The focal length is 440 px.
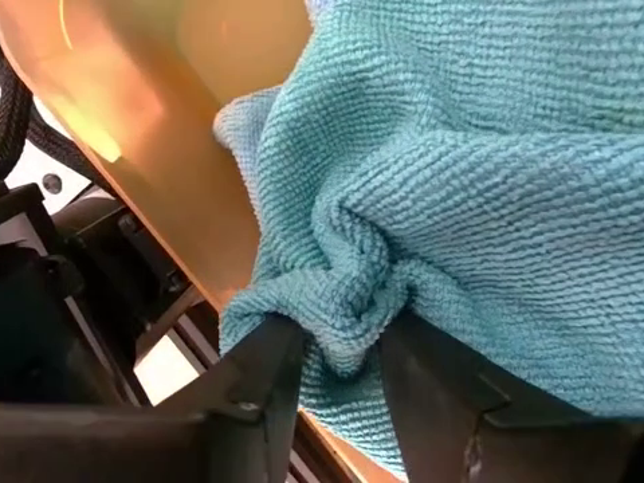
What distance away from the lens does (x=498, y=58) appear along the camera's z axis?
0.093 meters

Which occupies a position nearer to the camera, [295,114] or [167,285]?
[295,114]

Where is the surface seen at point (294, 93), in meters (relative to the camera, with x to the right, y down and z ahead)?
(-0.006, -0.034, 0.099)

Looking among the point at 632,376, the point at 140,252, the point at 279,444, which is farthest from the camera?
the point at 140,252

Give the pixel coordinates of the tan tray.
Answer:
(144,121)

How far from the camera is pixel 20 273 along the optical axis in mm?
80

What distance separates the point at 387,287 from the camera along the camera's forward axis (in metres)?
0.093

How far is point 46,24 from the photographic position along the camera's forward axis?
0.375 ft

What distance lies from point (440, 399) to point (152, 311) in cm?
8.4

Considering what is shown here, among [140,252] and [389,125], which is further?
[140,252]

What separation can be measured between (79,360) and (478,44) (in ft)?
0.339

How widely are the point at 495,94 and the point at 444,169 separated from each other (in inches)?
0.98

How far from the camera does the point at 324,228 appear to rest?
96 mm

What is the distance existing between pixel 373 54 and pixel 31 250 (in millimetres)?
89

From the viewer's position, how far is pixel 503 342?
97 mm

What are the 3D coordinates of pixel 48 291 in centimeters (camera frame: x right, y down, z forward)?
(-5.0, 0.9, 7.6)

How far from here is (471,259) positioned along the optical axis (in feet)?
0.306

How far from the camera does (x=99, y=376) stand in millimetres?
85
